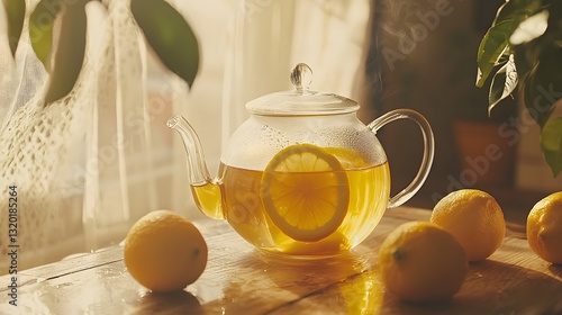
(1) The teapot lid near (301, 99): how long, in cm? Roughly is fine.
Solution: 8 centimetres.
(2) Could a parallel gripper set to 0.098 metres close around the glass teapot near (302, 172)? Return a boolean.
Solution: False
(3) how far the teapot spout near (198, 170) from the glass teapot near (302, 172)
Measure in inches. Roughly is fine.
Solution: 4 inches.
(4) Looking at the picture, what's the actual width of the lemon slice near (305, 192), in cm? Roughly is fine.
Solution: 6 centimetres.
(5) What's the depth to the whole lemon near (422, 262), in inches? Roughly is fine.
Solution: 32 inches.
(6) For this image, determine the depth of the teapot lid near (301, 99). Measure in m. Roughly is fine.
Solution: 0.91 metres.
